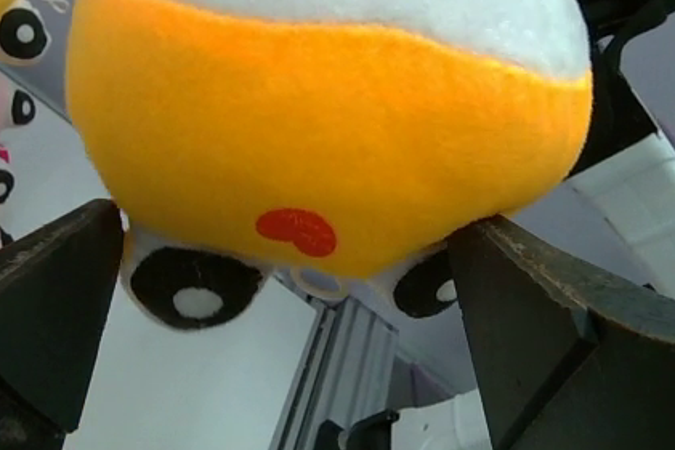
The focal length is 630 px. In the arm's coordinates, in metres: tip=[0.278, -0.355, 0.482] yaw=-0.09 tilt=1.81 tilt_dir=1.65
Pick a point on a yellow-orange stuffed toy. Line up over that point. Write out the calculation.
Yellow-orange stuffed toy: pixel (329, 68)
Going straight down, the gripper lands: below the picture
Gap right in the picture ≈ -0.020 m
Gap up in the picture ≈ -0.025 m, ignoring height (the point only appears above the landing spot because of the viewpoint)
Picture right, in the arm's axes = (cos(yaw), sin(yaw)) = (cos(-0.09), sin(-0.09)) = (0.996, -0.090)
Picture up, in the arm's axes = (-sin(yaw), cos(yaw)) = (0.090, 0.996)
Move = gap right · picture right + gap up · picture up = -0.020 · (0.996, -0.090) + (-0.025) · (0.090, 0.996) = (-0.022, -0.023) m
Goal = tip + move = (0.278, -0.355) + (-0.022, -0.023) = (0.256, -0.378) m
Distance to move = √((-0.022)² + (-0.023)²) = 0.032 m
Lined up already (within 0.02 m)? 0.032 ≥ 0.02, so no
